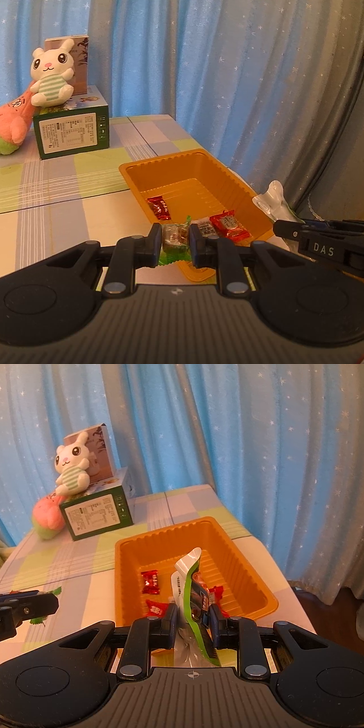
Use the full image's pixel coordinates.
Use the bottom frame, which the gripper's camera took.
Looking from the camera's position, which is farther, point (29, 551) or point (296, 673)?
point (29, 551)

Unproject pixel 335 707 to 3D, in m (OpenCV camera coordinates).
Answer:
(0.038, 0.040, 0.031)

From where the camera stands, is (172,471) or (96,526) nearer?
(96,526)

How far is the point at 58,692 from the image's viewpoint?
0.041 metres

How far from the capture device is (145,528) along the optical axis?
1.929ft

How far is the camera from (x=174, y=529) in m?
0.450

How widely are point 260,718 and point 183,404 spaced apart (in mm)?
834

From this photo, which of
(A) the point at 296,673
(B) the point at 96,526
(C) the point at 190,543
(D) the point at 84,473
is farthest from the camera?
(B) the point at 96,526

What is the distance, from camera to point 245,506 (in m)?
0.929

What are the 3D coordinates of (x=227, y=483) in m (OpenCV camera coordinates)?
(0.189, -0.266, 0.863)

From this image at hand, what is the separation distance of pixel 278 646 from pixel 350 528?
1.044 meters

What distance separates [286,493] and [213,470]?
0.336 meters

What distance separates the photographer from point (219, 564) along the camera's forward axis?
41.4 centimetres

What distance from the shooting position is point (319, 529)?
91.5cm

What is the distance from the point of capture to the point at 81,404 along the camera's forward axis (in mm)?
684

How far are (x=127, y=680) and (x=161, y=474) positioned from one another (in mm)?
910

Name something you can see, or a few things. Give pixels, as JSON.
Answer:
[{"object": "tall green-and-white foil snack pouch", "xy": [191, 586]}]

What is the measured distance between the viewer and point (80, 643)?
75 millimetres
